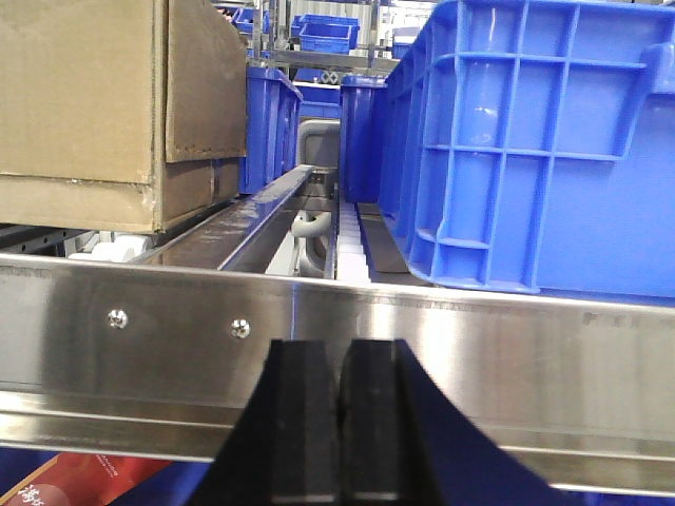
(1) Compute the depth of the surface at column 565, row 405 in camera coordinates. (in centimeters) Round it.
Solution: roughly 24 cm
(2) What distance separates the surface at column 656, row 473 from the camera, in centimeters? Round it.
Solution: roughly 26 cm
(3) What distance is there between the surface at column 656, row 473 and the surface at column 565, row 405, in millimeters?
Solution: roughly 69 mm
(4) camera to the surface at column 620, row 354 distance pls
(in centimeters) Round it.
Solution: roughly 24 cm
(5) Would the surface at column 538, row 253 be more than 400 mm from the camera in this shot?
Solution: no
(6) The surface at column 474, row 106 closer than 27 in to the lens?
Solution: yes
